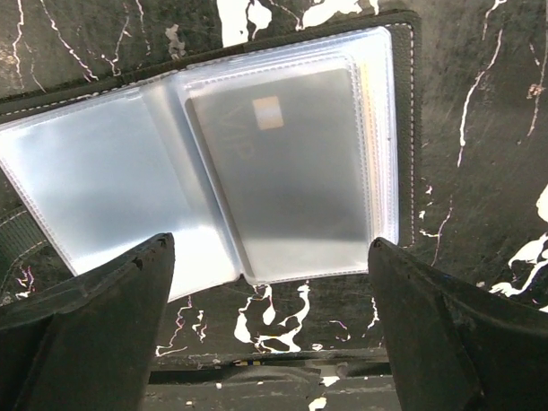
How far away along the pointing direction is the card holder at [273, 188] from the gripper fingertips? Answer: Approx. 1.2 cm.
